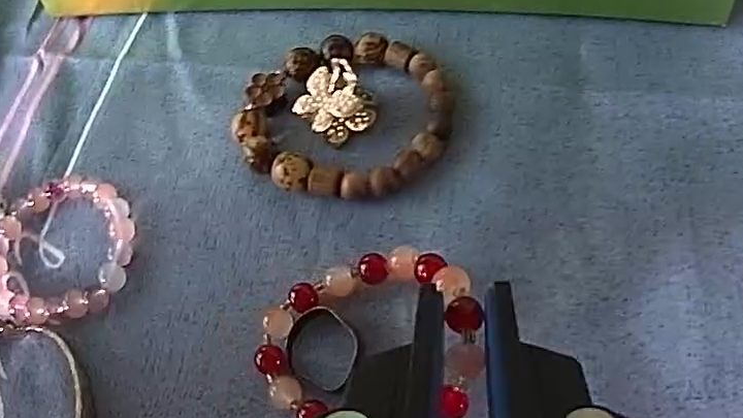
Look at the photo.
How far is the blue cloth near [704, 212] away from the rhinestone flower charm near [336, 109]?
0.107 meters
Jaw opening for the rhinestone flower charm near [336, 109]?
0.018 meters
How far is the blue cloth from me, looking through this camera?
0.168 meters
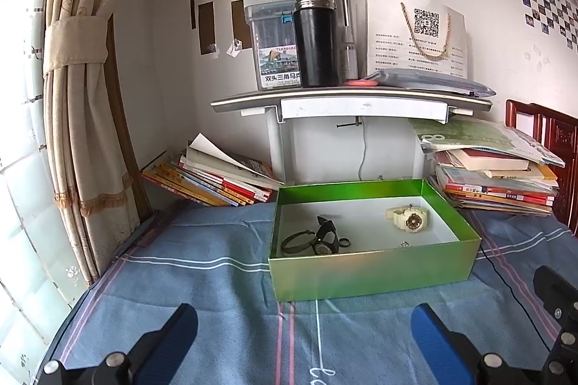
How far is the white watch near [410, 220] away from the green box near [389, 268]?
0.161 meters
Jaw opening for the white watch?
0.045 meters
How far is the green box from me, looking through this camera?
0.300 meters
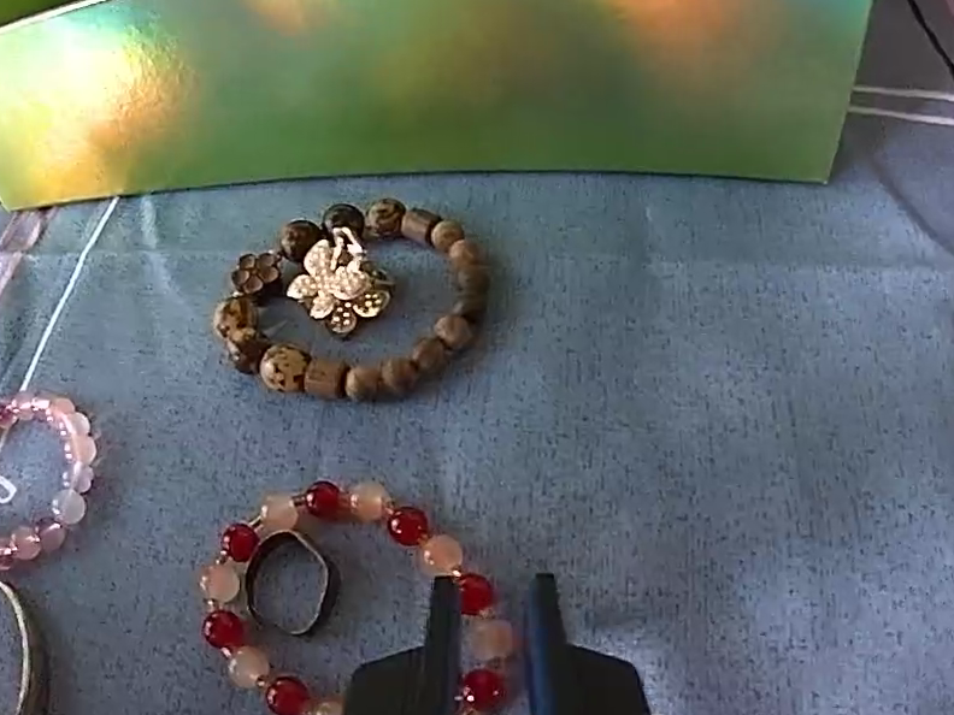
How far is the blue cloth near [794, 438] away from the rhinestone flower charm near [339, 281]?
0.107 meters
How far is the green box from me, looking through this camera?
0.160 meters
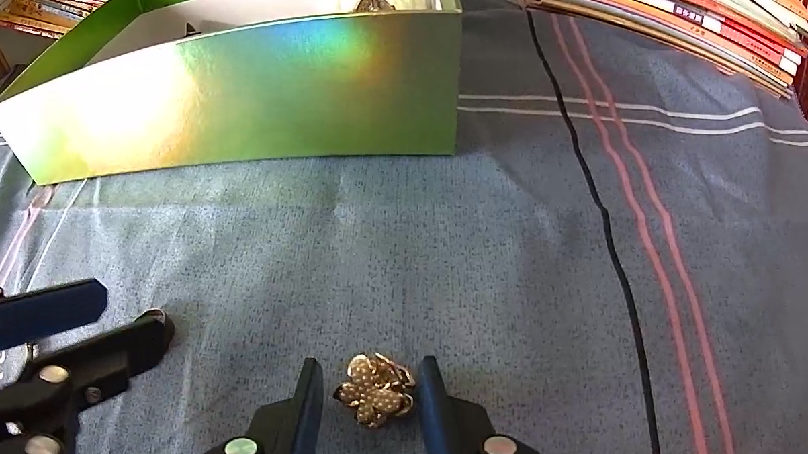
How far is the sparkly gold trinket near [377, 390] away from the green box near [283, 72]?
0.127 meters
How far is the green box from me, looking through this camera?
0.154 meters
